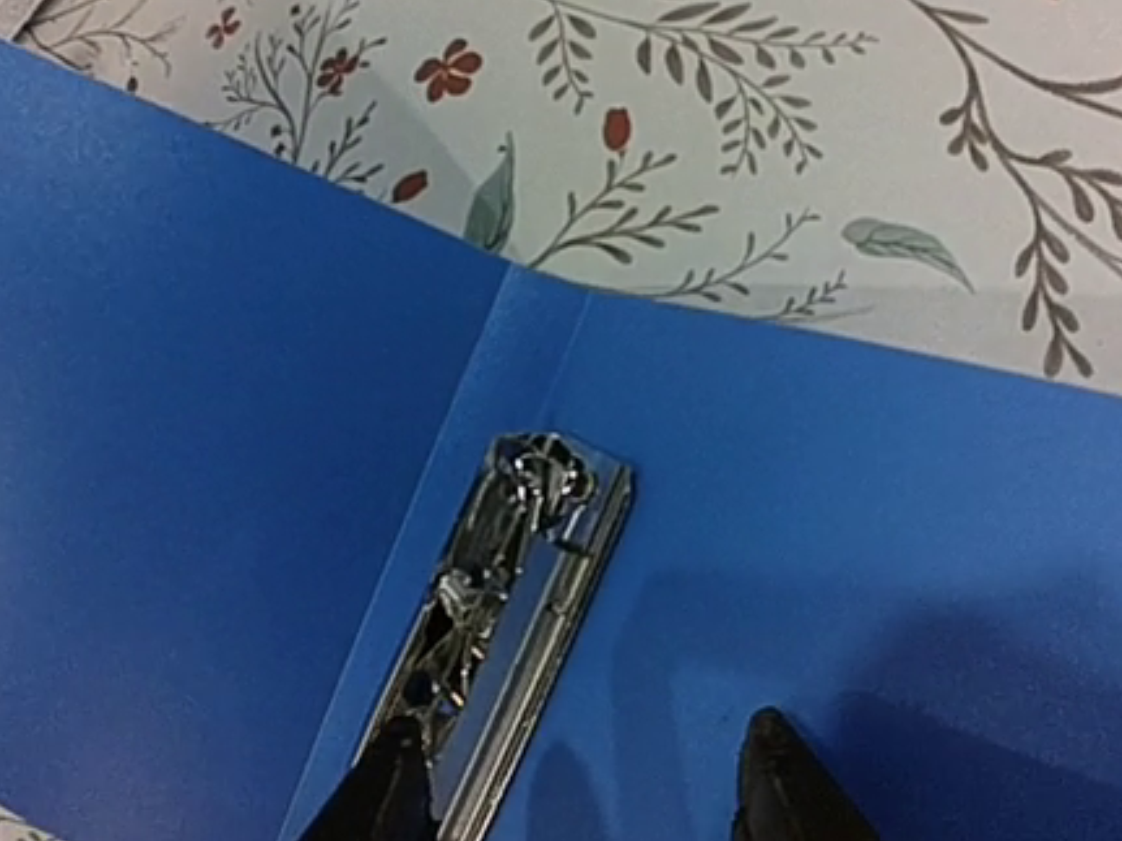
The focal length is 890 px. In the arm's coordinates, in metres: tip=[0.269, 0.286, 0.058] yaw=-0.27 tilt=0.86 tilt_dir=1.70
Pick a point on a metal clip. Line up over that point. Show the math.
Metal clip: at (547, 506)
Where the gripper would land: (653, 725)
Gap right in the picture ≈ -0.018 m
Gap up in the picture ≈ 0.034 m
Picture right, in the arm's axes = (cos(yaw), sin(yaw)) = (cos(-0.27), sin(-0.27)) = (0.964, -0.267)
Picture up, in the arm's axes = (-sin(yaw), cos(yaw)) = (0.267, 0.964)
Move = gap right × picture right + gap up × picture up = -0.018 × (0.964, -0.267) + 0.034 × (0.267, 0.964) = (-0.008, 0.038) m
Goal = tip + move = (0.269, 0.286) + (-0.008, 0.038) = (0.261, 0.324) m
Length of the move = √((-0.008)² + 0.038²) = 0.039 m
Lined up to begin with (within 0.02 m)? 0.039 ≥ 0.02, so no
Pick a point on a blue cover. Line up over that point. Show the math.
Blue cover: at (102, 475)
Where the gripper would land: (653, 725)
Gap right in the picture ≈ -0.083 m
Gap up in the picture ≈ 0.036 m
Picture right, in the arm's axes = (cos(yaw), sin(yaw)) = (cos(-0.27), sin(-0.27)) = (0.964, -0.267)
Picture up, in the arm's axes = (-sin(yaw), cos(yaw)) = (0.267, 0.964)
Move = gap right × picture right + gap up × picture up = -0.083 × (0.964, -0.267) + 0.036 × (0.267, 0.964) = (-0.070, 0.057) m
Goal = tip + move = (0.269, 0.286) + (-0.070, 0.057) = (0.199, 0.343) m
Length of the move = √((-0.070)² + 0.057²) = 0.090 m
Lined up to begin with (within 0.02 m)? 0.090 ≥ 0.02, so no
